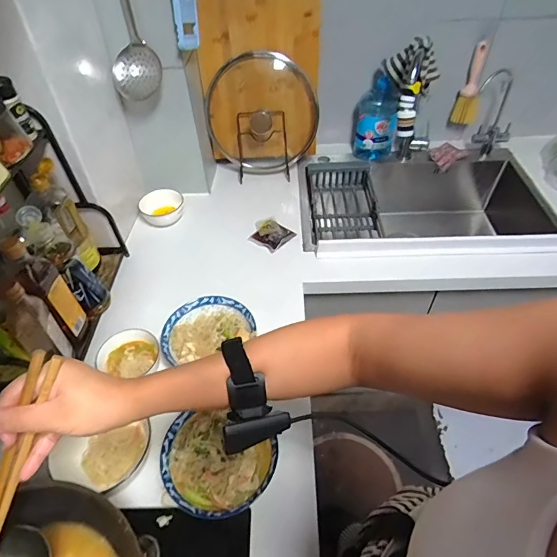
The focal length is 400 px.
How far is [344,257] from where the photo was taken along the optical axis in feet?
3.146

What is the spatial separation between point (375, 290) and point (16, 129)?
769 mm

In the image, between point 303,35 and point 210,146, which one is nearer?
point 303,35

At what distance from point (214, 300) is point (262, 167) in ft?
1.668

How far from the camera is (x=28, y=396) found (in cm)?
33.4

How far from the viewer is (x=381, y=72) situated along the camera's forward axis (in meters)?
1.051

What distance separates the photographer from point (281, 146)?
1.159 meters

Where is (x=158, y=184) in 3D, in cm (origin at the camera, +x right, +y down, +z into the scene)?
(-34.8, -27.2, 115.0)

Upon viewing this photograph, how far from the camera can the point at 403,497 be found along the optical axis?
51.6 centimetres

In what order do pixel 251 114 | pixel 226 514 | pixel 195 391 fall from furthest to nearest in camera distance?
pixel 251 114 → pixel 226 514 → pixel 195 391

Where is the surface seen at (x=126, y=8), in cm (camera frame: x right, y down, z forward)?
(-30.4, -54.0, 79.5)

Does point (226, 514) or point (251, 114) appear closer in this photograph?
point (226, 514)

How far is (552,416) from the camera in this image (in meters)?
0.231

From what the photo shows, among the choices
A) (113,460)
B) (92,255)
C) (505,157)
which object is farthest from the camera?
(505,157)

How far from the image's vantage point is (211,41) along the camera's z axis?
0.942 meters

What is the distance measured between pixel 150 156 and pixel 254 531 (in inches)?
36.46

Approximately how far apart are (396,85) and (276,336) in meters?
0.891

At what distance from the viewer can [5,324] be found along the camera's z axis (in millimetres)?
646

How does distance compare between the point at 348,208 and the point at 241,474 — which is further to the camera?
the point at 348,208

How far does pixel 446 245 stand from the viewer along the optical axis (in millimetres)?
930

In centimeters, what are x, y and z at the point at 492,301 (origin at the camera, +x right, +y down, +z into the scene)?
(52.3, 5.6, 97.2)

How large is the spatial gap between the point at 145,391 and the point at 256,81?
91.2 centimetres

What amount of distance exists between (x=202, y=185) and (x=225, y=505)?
82.7cm
